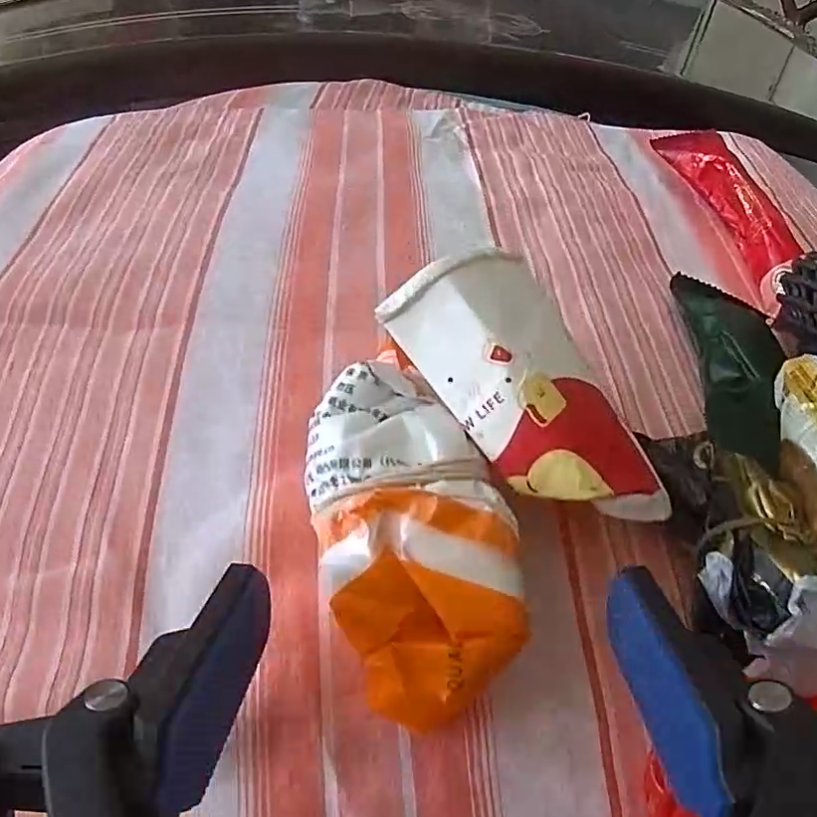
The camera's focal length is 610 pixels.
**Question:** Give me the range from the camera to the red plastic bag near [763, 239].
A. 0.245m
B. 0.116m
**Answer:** A.

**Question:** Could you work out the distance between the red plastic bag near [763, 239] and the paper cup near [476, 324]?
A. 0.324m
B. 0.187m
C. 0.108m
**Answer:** B.

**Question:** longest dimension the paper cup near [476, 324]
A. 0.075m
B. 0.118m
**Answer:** A.

